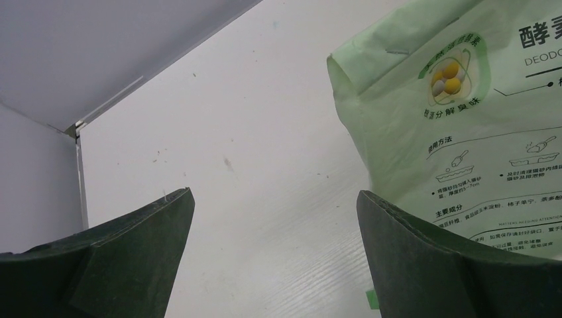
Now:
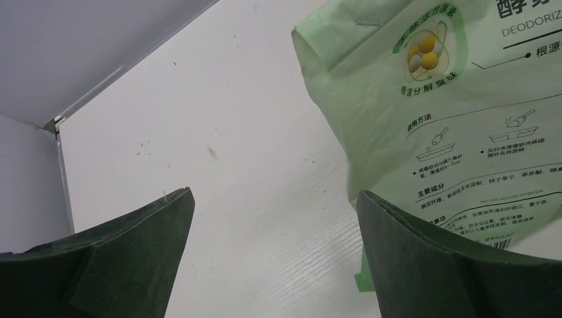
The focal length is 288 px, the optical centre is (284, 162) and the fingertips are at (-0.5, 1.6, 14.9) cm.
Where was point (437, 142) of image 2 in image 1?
[456, 163]
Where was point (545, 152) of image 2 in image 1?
out of view
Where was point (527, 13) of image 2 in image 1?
[550, 44]
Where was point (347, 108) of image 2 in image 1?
[374, 130]
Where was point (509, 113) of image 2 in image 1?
[530, 139]
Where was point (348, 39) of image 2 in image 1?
[379, 65]
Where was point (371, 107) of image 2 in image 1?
[396, 129]
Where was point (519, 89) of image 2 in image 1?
[540, 116]
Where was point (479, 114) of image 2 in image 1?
[499, 138]
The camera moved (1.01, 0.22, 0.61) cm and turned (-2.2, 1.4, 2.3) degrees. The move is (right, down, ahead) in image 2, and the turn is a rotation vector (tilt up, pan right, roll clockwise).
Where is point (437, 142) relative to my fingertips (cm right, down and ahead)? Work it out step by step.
In image 1: (456, 163)
Lens distortion: small
With the camera's turn undone = (456, 163) rotated by (2.2, -1.4, -2.3) degrees = (446, 145)
Parallax in x = 446 - 437 = 9 px, too small to triangulate
Depth ≈ 17.9 cm
Right of the camera = (x - centre x) * depth / focal length = (437 - 284) * 17.9 / 288 = 9.5 cm
Down from the camera = (y - centre y) * depth / focal length = (142 - 162) * 17.9 / 288 = -1.2 cm
Offset = (right, down, depth) - fingertips = (9.5, -1.2, 17.9) - (-0.5, 1.6, 14.9) = (10.0, -2.8, 3.0) cm
Is that point where the fingertips would close? no
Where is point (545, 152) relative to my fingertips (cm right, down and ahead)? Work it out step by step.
In image 1: out of view, so can't triangulate
Depth ≈ 17.3 cm
Right of the camera = (x - centre x) * depth / focal length = (545 - 284) * 17.3 / 288 = 15.7 cm
Down from the camera = (y - centre y) * depth / focal length = (152 - 162) * 17.3 / 288 = -0.6 cm
Offset = (right, down, depth) - fingertips = (15.7, -0.6, 17.3) - (-0.5, 1.6, 14.9) = (16.2, -2.2, 2.4) cm
Is that point where the fingertips would close? no
